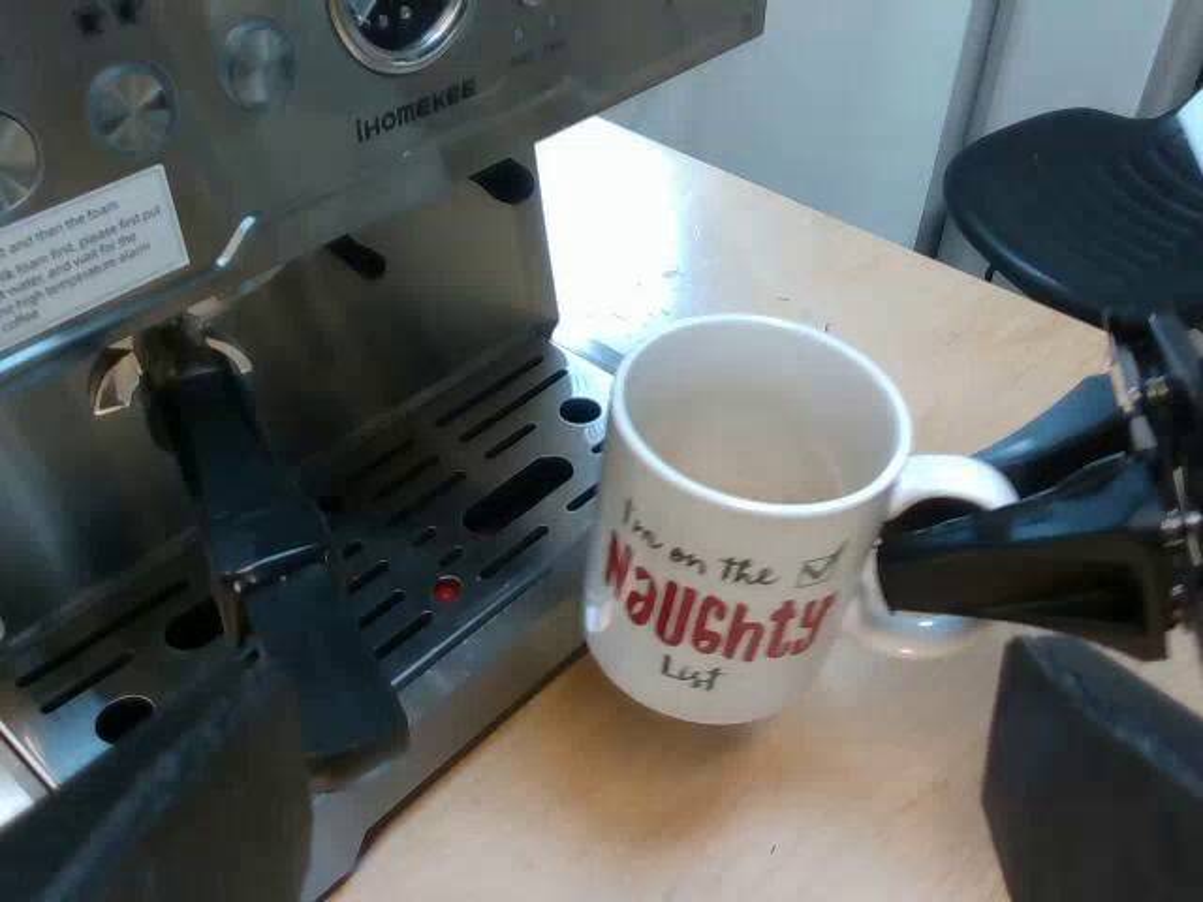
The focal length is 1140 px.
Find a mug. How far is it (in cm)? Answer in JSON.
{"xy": [743, 517], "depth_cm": 28.2}
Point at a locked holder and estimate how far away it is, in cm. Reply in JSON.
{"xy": [254, 545], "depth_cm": 24.1}
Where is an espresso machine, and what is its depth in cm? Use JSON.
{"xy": [376, 170], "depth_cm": 28.2}
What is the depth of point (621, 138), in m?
0.82
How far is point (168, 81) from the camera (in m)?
0.23
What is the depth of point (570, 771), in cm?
43.0
